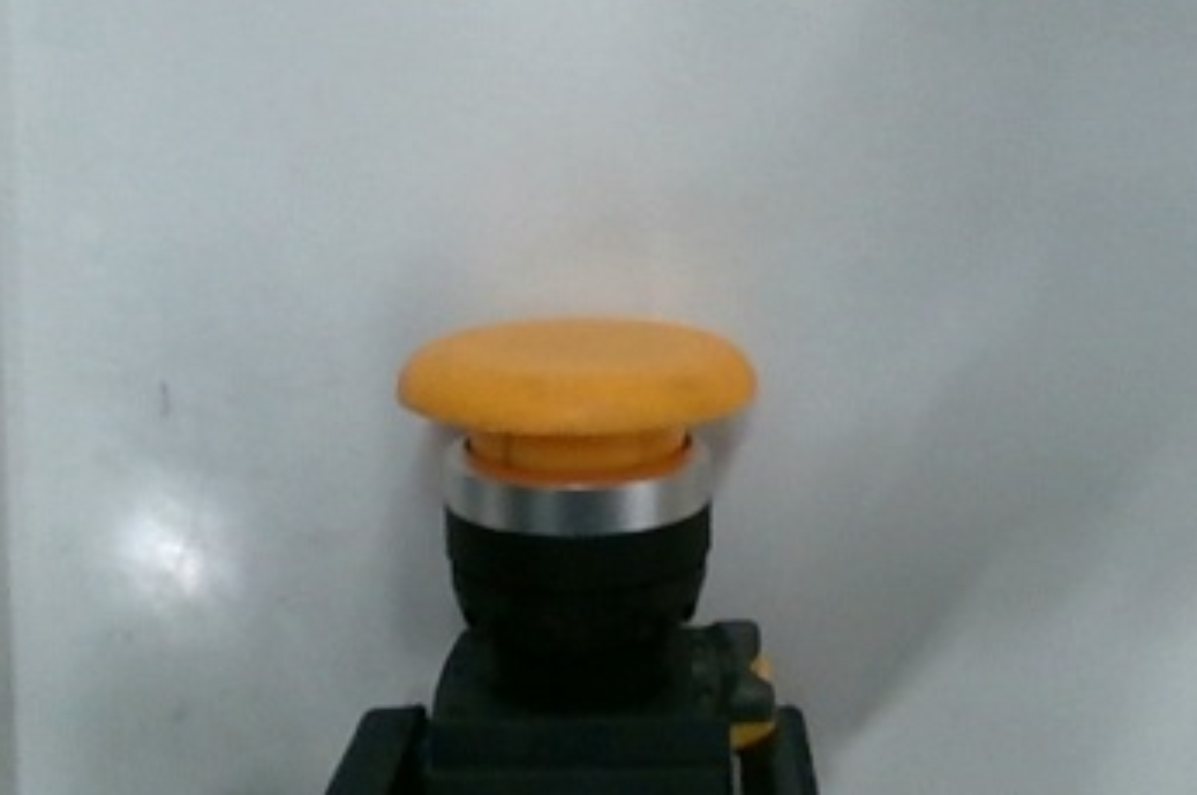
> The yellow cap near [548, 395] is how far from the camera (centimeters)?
14.5 centimeters
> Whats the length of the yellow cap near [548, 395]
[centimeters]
4.0 centimeters
